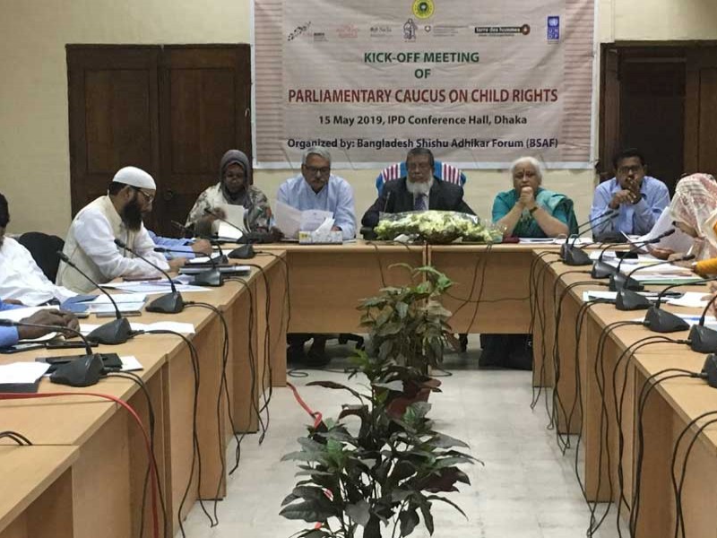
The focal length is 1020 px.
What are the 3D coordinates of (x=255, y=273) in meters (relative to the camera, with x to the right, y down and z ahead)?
(-0.45, 0.02, 4.49)

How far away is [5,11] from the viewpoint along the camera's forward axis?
7.38 metres

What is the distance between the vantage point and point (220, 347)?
3.72 metres

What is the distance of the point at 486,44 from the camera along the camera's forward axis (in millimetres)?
7191

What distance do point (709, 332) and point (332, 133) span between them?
4.97 metres

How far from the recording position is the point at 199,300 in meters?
3.63

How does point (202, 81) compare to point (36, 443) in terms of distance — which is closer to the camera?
point (36, 443)

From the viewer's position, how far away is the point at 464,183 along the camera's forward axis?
274 inches

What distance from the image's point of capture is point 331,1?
23.7 ft

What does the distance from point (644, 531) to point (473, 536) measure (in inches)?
22.6

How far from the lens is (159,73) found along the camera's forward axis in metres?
7.34

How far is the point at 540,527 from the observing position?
11.1ft

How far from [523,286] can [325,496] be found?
3567 millimetres

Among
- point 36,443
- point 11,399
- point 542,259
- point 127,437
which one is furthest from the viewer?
point 542,259

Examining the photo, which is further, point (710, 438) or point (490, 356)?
point (490, 356)

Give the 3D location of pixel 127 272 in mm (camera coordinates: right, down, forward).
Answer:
(-1046, 14, 4642)

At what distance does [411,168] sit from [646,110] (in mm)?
3636

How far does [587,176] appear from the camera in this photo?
7.28m

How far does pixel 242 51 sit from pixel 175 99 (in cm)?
60

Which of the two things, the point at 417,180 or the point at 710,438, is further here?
the point at 417,180

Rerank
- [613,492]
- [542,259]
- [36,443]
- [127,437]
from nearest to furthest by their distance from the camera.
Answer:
[36,443] → [127,437] → [613,492] → [542,259]

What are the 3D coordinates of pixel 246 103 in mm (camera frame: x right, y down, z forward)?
(-804, -1181, 7313)

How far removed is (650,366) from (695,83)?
526cm
